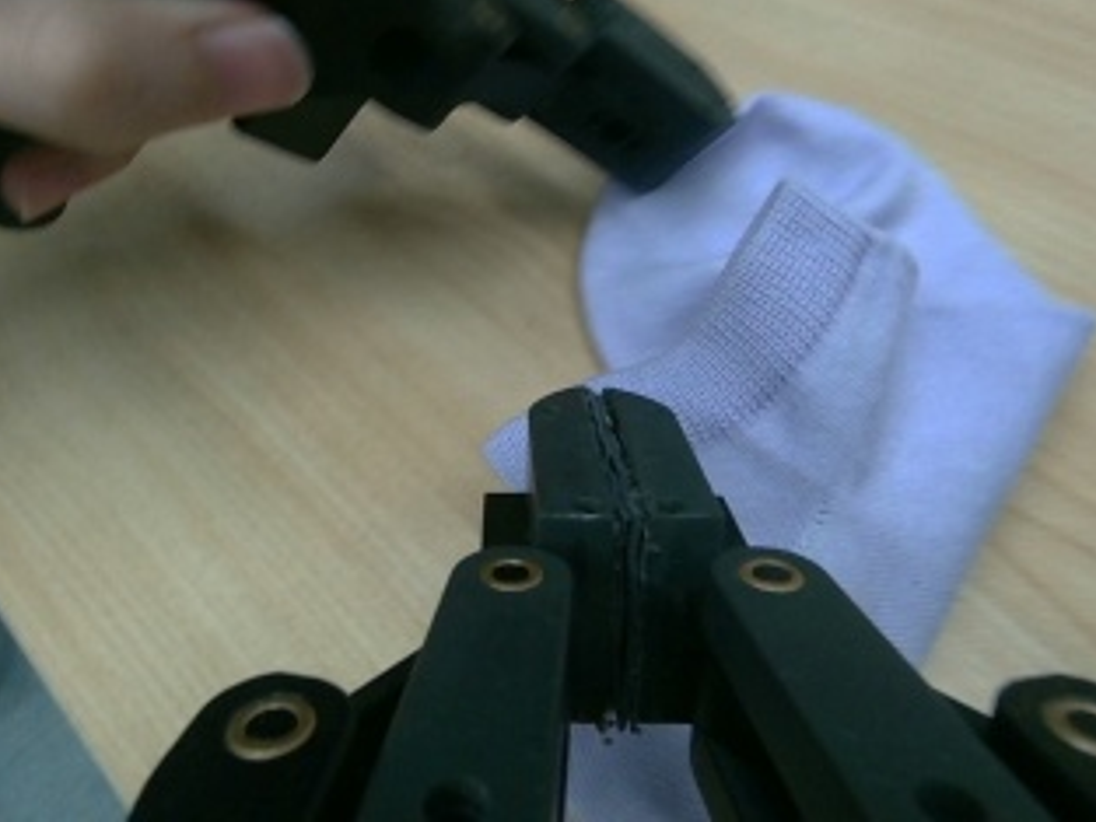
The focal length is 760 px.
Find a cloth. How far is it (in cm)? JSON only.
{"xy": [814, 306], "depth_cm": 12.3}
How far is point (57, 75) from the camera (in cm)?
9.5
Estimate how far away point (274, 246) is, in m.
0.17
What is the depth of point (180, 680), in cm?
12.9
